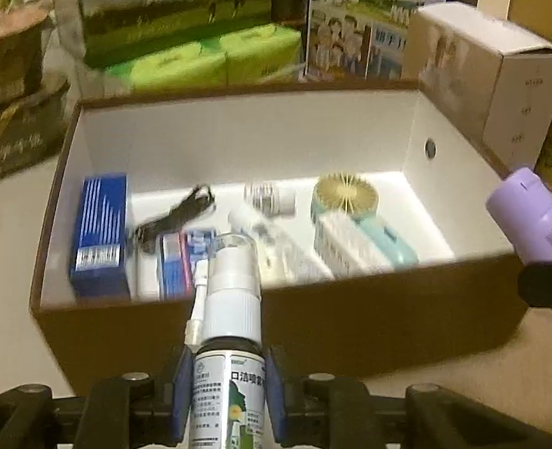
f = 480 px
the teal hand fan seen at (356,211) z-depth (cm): 42.6
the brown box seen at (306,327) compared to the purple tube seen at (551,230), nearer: purple tube
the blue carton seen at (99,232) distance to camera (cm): 34.1
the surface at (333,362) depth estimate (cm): 30.4
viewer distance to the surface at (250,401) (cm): 13.0
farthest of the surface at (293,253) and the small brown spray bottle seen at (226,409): surface at (293,253)
